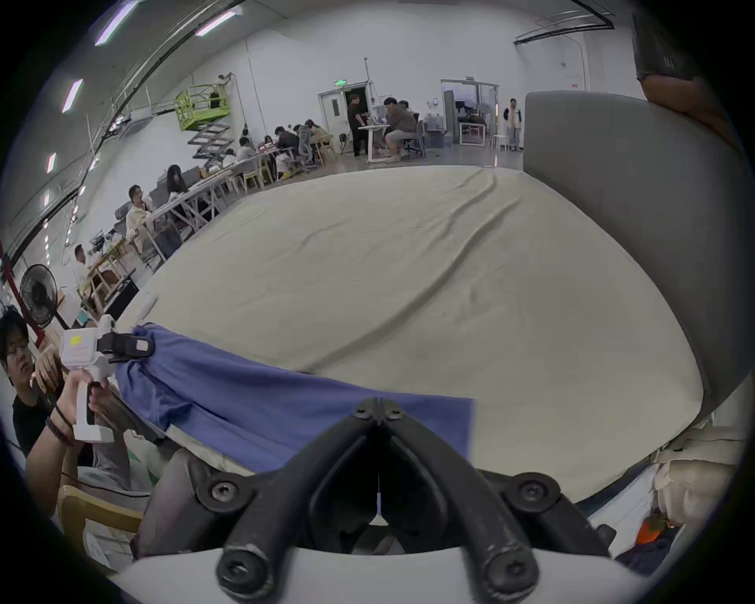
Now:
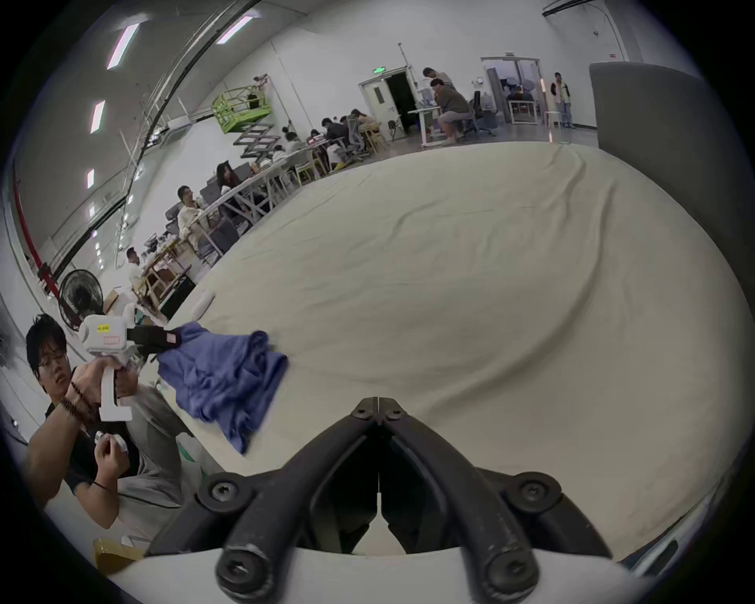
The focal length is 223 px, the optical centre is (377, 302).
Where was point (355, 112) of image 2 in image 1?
[309, 123]
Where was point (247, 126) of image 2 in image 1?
[204, 125]
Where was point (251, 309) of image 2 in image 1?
[187, 309]
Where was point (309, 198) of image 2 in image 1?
[250, 208]
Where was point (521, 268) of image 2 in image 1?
[382, 277]
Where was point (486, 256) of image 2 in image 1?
[359, 268]
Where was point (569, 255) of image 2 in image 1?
[429, 265]
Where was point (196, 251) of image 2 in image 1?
[140, 254]
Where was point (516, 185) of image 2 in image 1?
[413, 208]
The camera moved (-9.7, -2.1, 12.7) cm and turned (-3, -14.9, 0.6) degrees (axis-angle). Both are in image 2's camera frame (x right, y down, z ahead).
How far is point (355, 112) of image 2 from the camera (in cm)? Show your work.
Match in image 1: (309, 123)
Lens distortion: too large to triangulate
Depth by eye ≈ 405.8 cm
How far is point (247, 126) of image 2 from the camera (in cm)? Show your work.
Match in image 1: (204, 125)
Lens distortion: too large to triangulate
Depth by eye ≈ 459.8 cm
